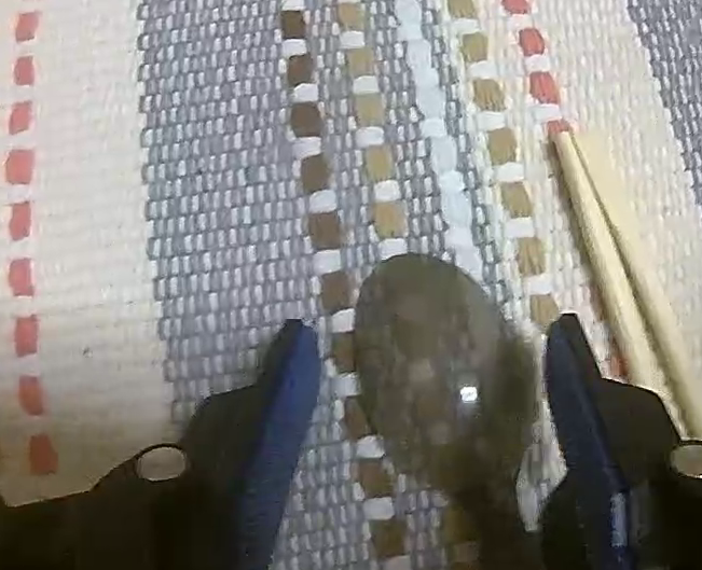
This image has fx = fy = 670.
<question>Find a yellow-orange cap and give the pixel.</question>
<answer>There isn't a yellow-orange cap in this view.</answer>
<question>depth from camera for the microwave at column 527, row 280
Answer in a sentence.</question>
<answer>This image doesn't seem to have a microwave in it.</answer>
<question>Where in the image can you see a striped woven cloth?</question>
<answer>column 180, row 130</answer>
